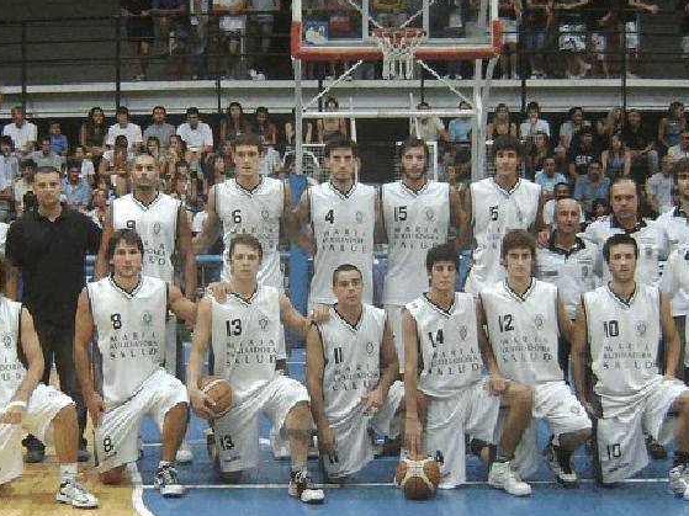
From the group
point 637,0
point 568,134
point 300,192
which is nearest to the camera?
point 300,192

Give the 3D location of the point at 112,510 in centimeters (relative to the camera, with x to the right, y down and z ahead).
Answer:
(-131, 142, 621)

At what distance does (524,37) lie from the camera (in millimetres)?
17551

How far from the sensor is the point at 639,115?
54.0 ft

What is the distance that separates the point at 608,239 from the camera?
7.00 metres

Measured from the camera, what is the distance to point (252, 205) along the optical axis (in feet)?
25.2

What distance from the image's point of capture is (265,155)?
14.8 metres

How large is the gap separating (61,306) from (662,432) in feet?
13.0

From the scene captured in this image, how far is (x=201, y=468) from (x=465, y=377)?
1869mm

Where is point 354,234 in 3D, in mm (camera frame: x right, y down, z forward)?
(69, -164, 7720)

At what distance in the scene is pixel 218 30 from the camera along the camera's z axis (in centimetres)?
1793

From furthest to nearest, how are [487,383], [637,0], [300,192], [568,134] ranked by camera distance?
[637,0]
[568,134]
[300,192]
[487,383]

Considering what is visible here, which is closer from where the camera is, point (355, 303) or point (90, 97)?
point (355, 303)

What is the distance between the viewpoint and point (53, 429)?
6.52 m

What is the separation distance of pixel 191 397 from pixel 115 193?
327 inches

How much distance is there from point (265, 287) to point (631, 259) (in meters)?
2.29

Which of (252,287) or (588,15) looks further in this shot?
(588,15)

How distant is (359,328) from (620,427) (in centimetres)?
171

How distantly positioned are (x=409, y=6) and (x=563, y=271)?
3823mm

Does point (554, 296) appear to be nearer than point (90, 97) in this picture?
Yes

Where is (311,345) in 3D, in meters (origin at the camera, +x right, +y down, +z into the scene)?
(-0.21, 0.54, 6.80)

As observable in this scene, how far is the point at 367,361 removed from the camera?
6920mm

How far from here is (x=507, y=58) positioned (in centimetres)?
1769
